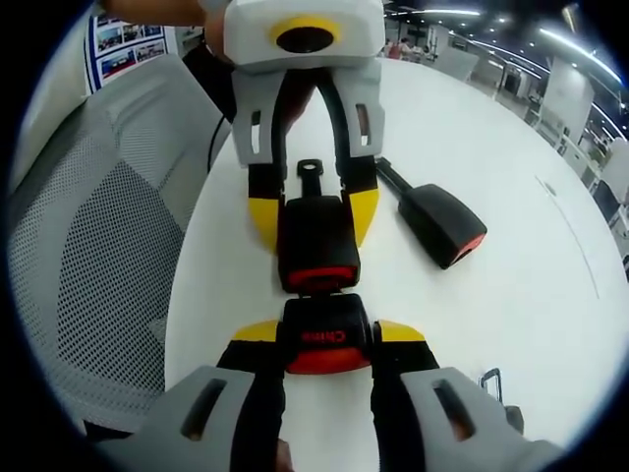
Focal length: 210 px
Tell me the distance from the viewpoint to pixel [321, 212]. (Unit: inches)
5.8 in.
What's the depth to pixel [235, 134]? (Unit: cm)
Maybe 11.2 cm.
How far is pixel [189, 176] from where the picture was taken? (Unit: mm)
Around 238 mm.
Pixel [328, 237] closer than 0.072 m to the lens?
No
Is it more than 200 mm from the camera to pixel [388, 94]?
Yes
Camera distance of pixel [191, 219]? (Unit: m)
0.191 m from the camera.
